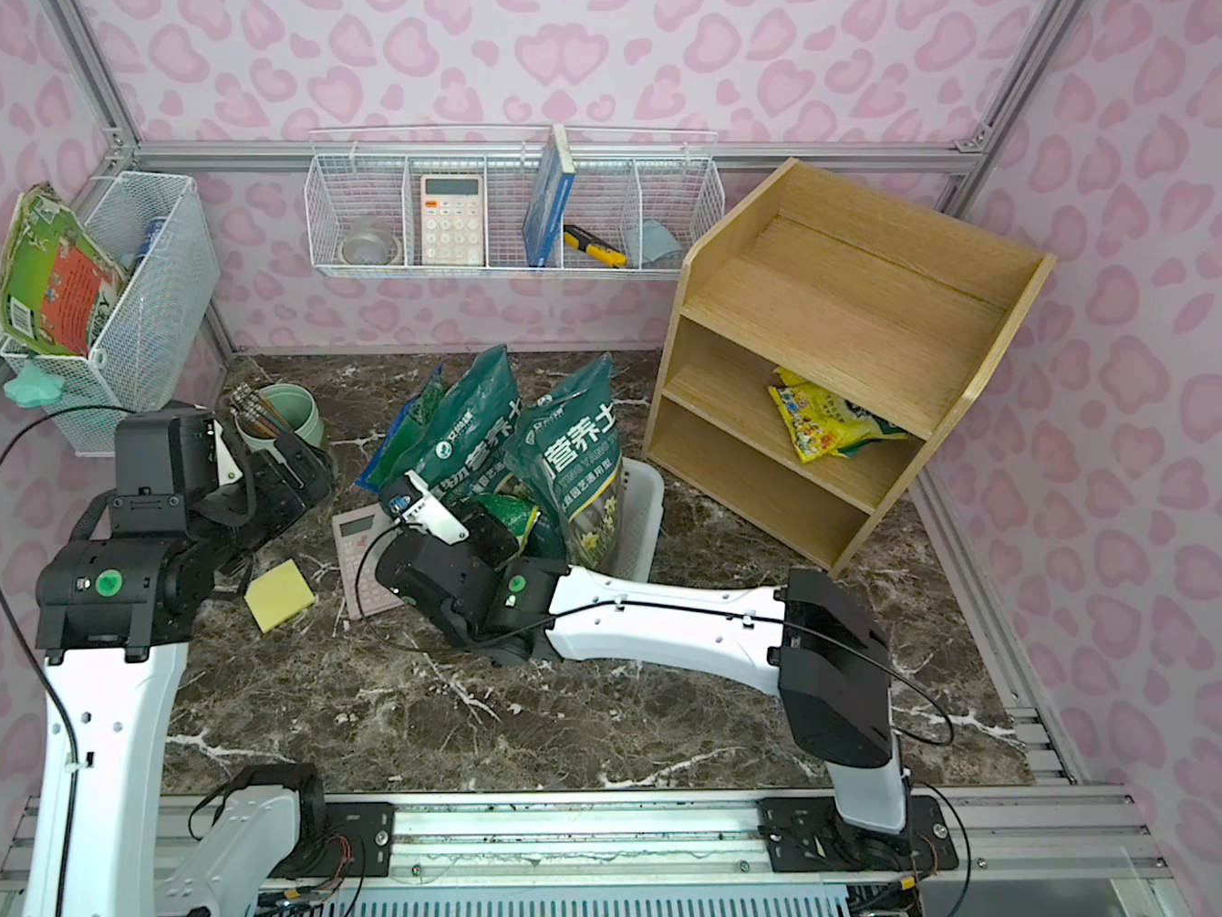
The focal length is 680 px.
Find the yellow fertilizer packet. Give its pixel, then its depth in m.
(821, 423), 0.864 m
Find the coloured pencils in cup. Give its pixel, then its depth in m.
(261, 415), 0.933 m
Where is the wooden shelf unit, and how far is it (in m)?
(827, 338), 0.795 m
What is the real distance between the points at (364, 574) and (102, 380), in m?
0.41
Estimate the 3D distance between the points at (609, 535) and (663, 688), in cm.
20.6
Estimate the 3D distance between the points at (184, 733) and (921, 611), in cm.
95.8
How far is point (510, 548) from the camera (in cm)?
72.1
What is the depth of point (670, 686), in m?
0.86
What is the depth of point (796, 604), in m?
0.48
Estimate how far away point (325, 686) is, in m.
0.86
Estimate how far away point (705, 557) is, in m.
0.97
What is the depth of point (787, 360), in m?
0.77
